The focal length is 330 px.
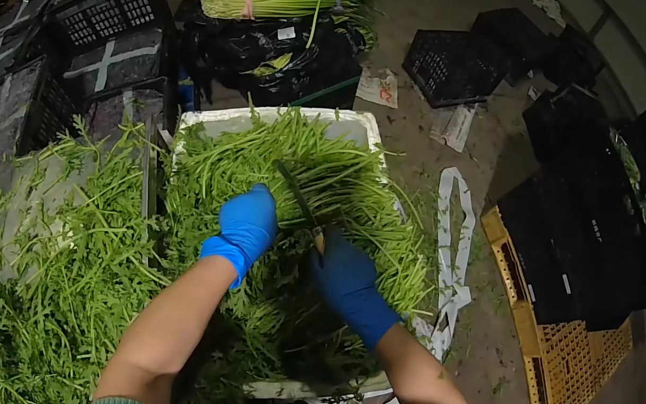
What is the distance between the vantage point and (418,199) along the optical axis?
148.5 centimetres

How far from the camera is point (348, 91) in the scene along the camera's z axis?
54.75 inches

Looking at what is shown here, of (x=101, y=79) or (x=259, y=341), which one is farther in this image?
(x=101, y=79)

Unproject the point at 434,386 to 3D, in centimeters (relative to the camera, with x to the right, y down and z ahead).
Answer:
(13.7, 20.0, 31.2)

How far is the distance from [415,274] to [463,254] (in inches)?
39.39

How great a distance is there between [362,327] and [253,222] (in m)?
0.180

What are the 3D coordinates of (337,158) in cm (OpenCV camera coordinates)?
(2.4, -6.8, 50.8)

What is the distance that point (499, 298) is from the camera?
54.50 inches

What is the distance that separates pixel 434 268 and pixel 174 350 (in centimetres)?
132.3

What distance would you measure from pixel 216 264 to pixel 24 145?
0.769 meters

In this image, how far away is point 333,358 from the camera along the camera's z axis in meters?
0.554

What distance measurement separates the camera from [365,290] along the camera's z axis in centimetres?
37.4

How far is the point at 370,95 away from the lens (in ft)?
5.548

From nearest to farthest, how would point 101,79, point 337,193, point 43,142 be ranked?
point 337,193
point 43,142
point 101,79

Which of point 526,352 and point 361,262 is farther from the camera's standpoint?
point 526,352

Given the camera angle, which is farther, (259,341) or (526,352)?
(526,352)

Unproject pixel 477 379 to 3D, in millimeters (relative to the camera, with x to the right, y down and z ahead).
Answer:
(749, 761, 1216)

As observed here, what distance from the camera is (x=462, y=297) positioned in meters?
1.321

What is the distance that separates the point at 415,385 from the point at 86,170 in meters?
0.638

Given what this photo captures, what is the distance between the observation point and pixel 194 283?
296 millimetres

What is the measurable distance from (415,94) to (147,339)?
1.809 meters

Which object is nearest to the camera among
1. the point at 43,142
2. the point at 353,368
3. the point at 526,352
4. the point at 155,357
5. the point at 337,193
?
the point at 155,357

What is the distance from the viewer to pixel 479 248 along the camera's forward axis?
144.9 cm
